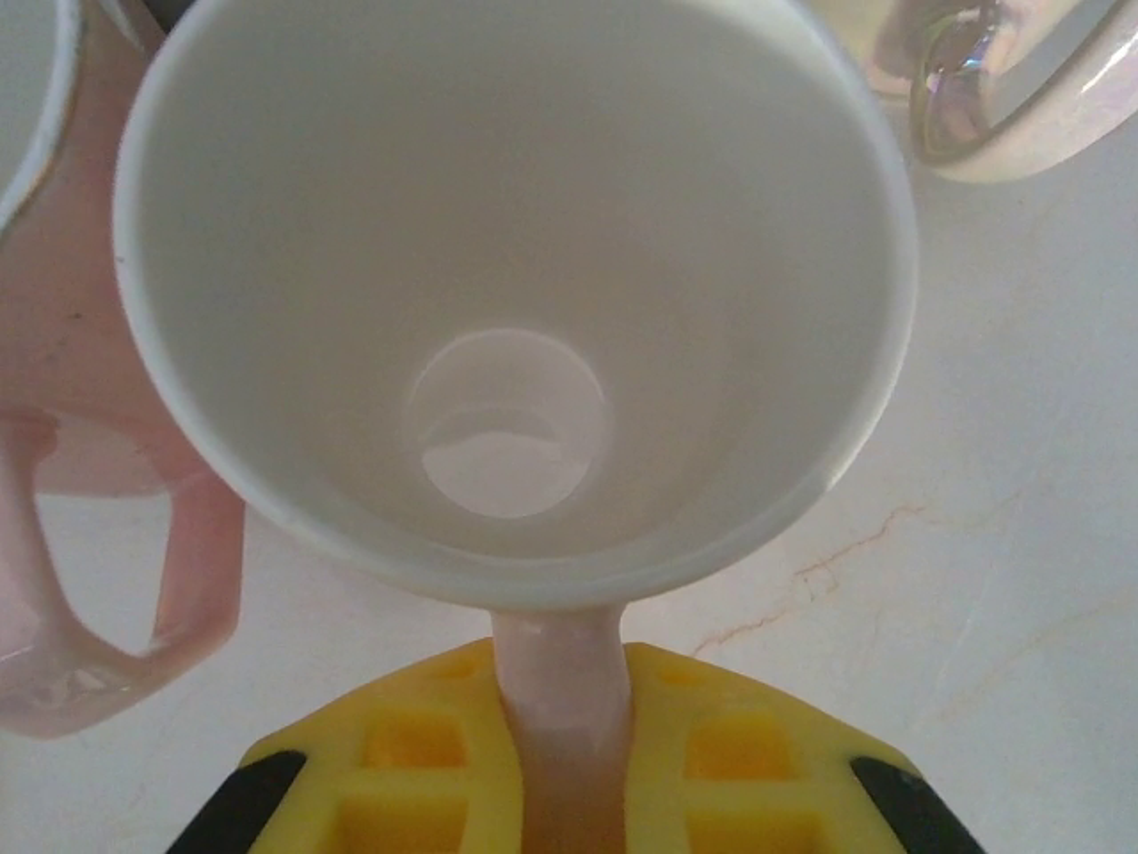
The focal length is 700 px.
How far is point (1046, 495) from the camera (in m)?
0.174
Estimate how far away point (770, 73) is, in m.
0.080
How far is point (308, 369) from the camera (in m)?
0.100
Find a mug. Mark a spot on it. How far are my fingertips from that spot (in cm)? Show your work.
Where the fingertips would meet: at (575, 677), depth ~ 9.4 cm
Mug: at (516, 267), depth ~ 13.2 cm
Ahead = object depth - fingertip depth = 13.2 - 9.4 = 3.8 cm
Right of the fingertips ~ -1.1 cm
Down from the fingertips ~ -6.4 cm
Distance = sqrt(ahead**2 + right**2 + down**2) = sqrt(3.8**2 + (-1.1)**2 + (-6.4)**2) = 7.5 cm
